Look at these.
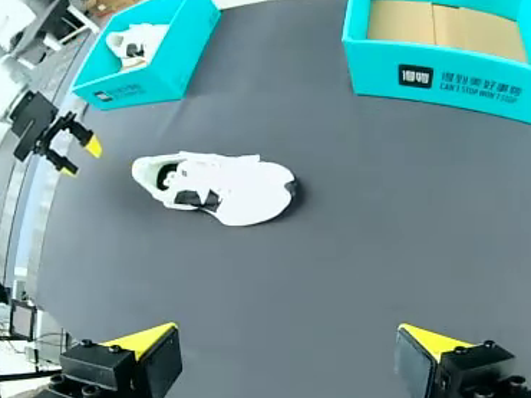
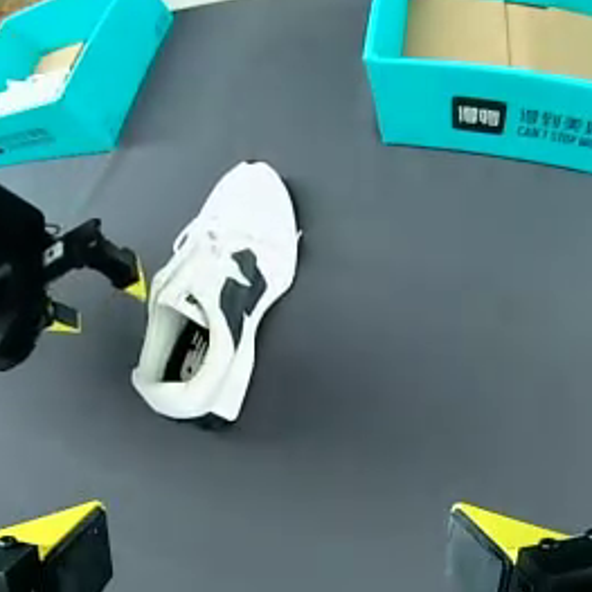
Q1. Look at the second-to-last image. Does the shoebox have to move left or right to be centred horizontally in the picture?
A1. left

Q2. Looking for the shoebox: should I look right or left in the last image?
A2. right

